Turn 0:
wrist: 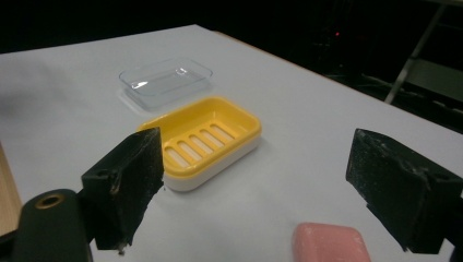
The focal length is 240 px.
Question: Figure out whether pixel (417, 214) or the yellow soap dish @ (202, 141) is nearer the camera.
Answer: Pixel (417, 214)

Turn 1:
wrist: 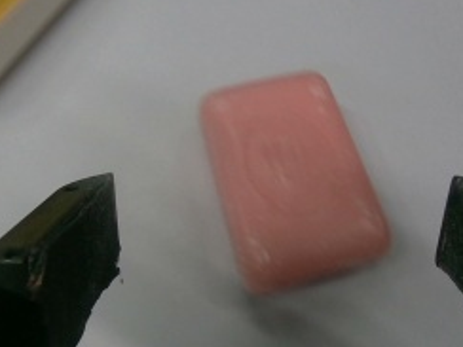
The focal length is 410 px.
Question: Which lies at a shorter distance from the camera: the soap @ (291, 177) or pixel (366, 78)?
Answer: The soap @ (291, 177)

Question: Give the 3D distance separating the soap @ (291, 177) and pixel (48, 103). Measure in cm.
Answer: 12.2 cm

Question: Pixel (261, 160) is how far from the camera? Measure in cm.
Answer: 14.6 cm

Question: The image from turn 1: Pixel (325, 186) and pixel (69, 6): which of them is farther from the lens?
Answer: Pixel (69, 6)

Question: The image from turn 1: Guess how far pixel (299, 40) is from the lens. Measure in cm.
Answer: 20.9 cm

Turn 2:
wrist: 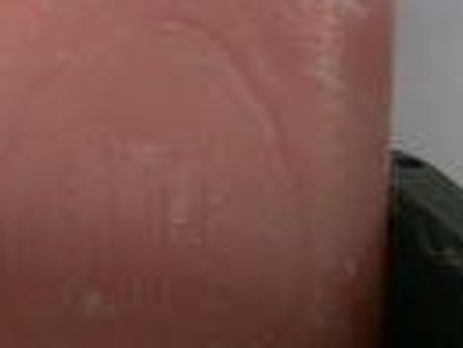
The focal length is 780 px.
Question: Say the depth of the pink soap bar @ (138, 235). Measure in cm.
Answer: 8.0 cm

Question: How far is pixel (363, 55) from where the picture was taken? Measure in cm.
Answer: 8.6 cm

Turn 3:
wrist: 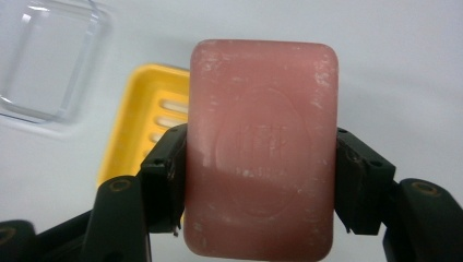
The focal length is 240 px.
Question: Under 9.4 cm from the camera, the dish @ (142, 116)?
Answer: No

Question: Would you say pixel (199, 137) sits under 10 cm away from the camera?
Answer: Yes

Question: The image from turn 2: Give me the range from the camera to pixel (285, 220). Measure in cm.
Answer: 8.4 cm

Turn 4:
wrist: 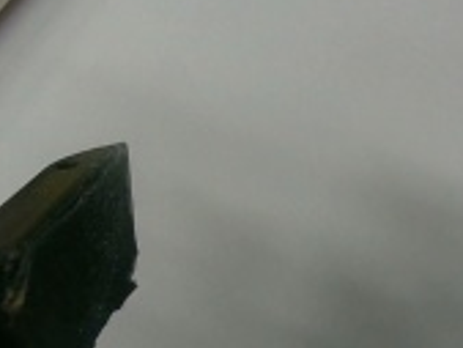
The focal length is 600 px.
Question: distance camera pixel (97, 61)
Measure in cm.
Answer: 20.7 cm

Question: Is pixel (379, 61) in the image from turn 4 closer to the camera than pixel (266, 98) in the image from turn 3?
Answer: No

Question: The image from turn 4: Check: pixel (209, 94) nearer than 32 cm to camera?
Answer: Yes

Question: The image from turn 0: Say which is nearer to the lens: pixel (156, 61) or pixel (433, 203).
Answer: Pixel (433, 203)

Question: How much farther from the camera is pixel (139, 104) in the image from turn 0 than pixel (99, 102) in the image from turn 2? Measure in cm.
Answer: 28.4 cm

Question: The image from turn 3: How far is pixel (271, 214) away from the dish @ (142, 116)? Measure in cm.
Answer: 18.0 cm

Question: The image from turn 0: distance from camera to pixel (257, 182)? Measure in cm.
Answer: 25.9 cm

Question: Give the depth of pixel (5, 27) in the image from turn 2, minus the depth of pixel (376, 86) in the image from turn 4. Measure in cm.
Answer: -11.5 cm

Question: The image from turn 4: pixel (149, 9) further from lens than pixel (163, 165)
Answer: Yes

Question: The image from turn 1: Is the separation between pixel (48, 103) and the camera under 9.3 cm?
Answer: No

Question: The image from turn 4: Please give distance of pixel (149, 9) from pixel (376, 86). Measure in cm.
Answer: 8.6 cm

